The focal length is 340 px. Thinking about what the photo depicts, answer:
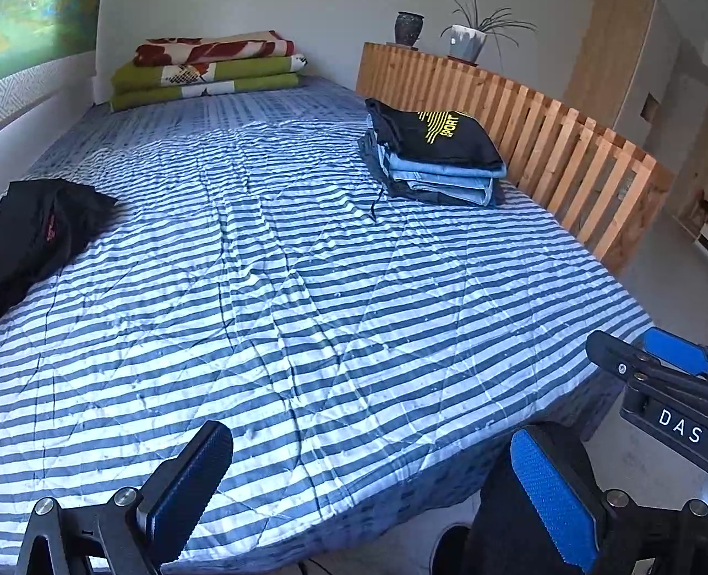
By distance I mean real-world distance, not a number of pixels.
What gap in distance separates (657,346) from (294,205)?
51.4cm

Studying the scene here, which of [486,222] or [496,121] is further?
[496,121]

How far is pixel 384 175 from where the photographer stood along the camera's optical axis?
0.619 m

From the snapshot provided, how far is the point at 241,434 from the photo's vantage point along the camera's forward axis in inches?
10.23

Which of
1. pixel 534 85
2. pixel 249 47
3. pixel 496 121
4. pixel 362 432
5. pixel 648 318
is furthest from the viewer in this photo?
pixel 534 85

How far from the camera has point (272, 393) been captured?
0.965 feet

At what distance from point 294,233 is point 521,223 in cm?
45.2

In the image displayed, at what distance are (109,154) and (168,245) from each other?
53.3cm

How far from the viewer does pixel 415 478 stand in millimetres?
252

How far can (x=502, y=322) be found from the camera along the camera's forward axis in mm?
405

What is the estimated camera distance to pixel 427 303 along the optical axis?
0.410m

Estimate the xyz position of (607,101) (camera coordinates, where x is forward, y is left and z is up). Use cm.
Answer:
(209.2, -224.3, 179.7)

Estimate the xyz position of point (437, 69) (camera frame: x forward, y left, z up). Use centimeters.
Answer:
(97.0, -27.1, 76.5)

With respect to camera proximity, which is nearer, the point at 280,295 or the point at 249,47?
the point at 280,295

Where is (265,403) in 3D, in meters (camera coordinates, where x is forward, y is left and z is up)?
(0.286, 0.081, -0.103)

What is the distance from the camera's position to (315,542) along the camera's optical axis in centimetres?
22.7

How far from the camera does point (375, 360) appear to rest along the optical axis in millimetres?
337

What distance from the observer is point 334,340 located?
34.9cm

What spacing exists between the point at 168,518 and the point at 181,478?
0.014 metres

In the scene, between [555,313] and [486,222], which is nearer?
[555,313]

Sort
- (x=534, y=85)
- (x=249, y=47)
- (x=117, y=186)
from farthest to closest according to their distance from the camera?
(x=534, y=85) > (x=249, y=47) > (x=117, y=186)

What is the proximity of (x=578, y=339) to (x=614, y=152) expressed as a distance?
471 millimetres

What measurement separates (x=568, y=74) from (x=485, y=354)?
3495mm
